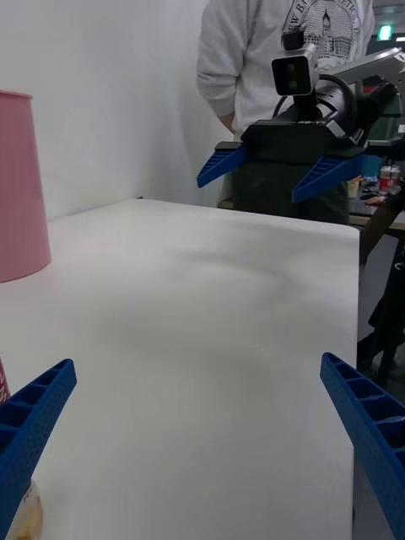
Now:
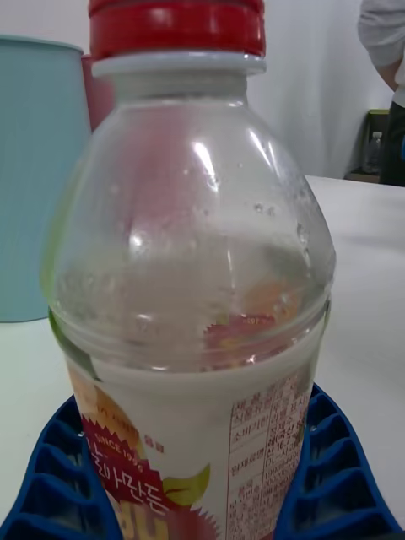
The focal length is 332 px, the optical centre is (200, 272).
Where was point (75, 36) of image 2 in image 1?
out of view
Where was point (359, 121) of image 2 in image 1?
hidden
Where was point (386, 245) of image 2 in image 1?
[215, 260]
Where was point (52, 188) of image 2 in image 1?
out of view
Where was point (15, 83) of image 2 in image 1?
out of view
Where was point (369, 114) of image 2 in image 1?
hidden
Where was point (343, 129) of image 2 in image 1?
hidden
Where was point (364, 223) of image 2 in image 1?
[204, 242]
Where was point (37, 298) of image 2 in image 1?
out of view
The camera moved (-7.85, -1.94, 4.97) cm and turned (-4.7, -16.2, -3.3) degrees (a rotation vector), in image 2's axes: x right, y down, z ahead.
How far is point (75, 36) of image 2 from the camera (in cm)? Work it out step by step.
In image 1: out of view, so can't triangulate
Estimated depth: about 45.9 cm
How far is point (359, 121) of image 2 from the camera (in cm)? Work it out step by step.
In image 1: hidden, so can't triangulate
Estimated depth: about 130.3 cm
